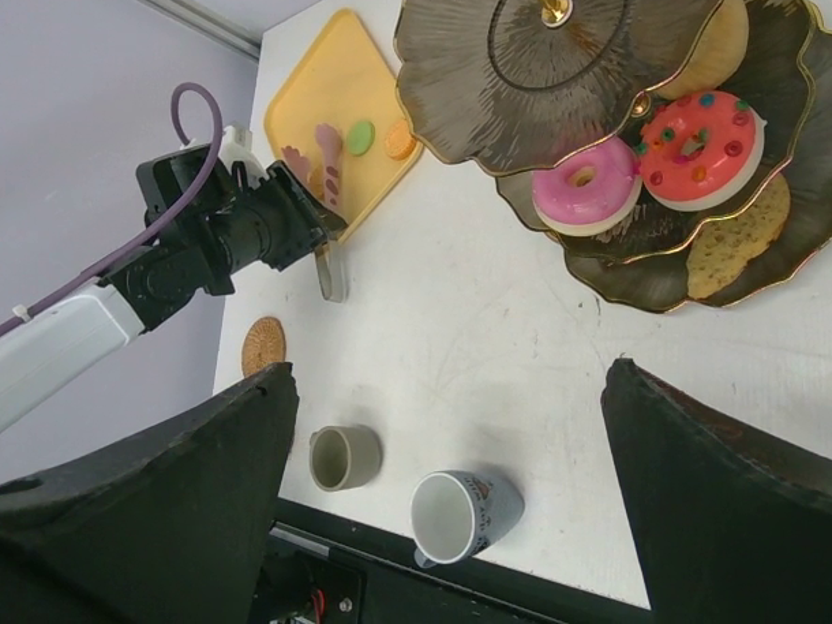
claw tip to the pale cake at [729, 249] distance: 32.3 cm
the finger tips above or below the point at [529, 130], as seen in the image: below
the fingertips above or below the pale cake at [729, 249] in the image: below
